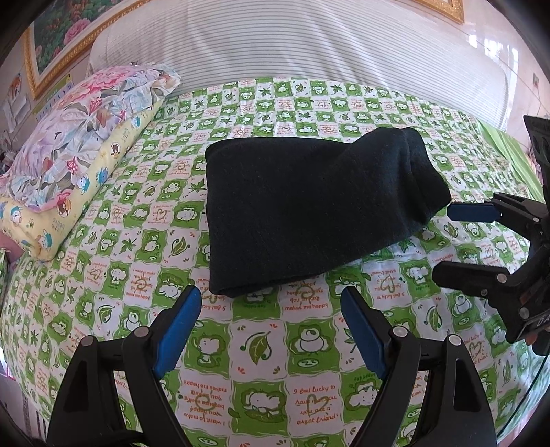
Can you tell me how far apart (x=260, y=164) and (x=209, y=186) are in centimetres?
4.8

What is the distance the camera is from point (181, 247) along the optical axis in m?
0.207

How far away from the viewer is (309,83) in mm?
381

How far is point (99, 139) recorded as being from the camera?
0.248m

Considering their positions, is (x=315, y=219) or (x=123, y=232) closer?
(x=315, y=219)

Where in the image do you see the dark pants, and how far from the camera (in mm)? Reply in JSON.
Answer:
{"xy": [309, 213], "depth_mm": 152}

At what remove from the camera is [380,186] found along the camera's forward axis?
0.503 feet

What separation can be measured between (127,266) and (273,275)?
0.560 feet

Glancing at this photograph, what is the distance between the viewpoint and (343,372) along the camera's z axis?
0.123 meters

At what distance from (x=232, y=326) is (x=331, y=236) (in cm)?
10.3

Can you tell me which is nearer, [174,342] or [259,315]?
[174,342]

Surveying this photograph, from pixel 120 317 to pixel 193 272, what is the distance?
3.69 inches

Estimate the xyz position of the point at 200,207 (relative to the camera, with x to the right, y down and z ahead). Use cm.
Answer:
(-8.4, -2.6, 24.0)

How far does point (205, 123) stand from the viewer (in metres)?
0.373

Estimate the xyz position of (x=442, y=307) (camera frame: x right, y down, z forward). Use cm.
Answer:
(16.3, 7.4, 14.1)

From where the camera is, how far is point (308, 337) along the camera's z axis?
0.145m

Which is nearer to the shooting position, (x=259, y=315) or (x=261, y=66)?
(x=259, y=315)

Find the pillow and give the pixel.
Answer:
[79, 138]

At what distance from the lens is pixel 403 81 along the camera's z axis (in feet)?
1.196
